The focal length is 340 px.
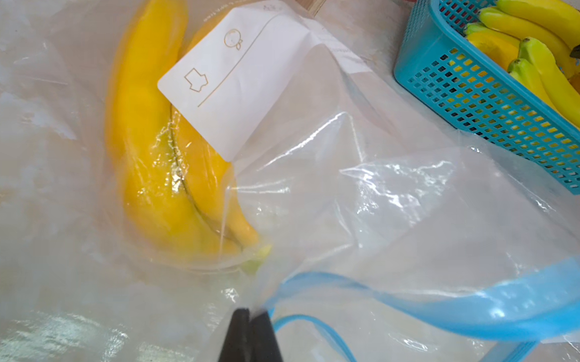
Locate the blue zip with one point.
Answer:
(477, 307)

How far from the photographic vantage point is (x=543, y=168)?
48.8 centimetres

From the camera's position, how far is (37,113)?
22.4cm

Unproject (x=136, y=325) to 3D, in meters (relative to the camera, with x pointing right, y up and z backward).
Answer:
(-0.099, -0.085, -0.216)

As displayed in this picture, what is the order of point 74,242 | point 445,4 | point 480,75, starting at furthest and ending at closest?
point 445,4
point 480,75
point 74,242

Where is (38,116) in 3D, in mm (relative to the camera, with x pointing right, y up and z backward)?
(-186, 44, -224)

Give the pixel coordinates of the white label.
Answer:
(234, 85)

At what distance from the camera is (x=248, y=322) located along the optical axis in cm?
9.1

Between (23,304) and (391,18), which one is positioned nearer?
(23,304)

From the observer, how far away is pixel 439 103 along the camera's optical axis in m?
0.47

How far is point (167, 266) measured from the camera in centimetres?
23.7

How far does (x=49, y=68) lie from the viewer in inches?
9.43

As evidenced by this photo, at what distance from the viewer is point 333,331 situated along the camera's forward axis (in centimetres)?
27.5

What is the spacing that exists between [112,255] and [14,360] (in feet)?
0.23

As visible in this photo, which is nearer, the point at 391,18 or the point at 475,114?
the point at 475,114

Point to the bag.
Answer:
[373, 204]

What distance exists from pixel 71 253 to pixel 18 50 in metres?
0.16

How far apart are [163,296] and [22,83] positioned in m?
0.18

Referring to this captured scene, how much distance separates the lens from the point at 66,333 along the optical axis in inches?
7.72
